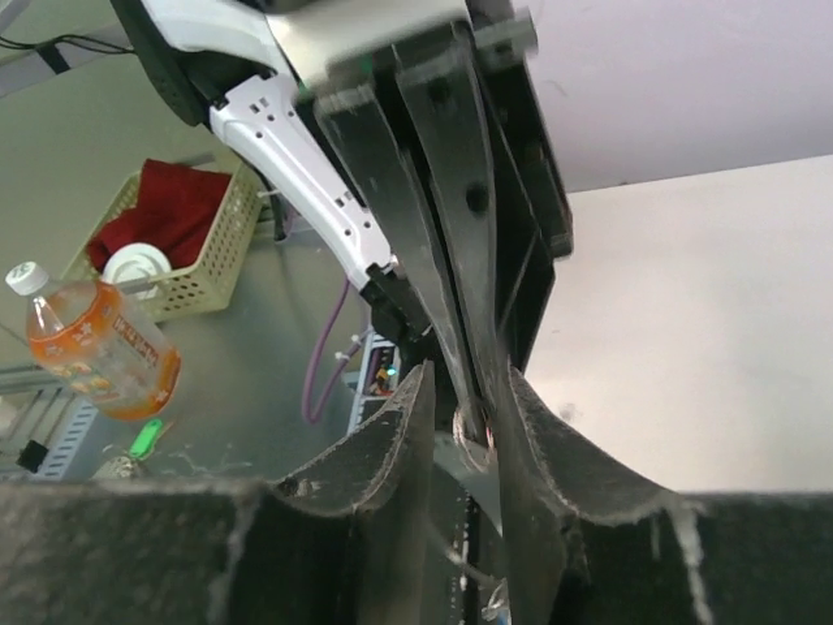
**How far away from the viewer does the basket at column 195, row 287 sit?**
70.2 centimeters

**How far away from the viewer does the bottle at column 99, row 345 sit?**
55.6 centimeters

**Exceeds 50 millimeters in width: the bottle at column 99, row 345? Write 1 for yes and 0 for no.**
1

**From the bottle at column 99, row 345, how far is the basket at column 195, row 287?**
16.2 centimeters

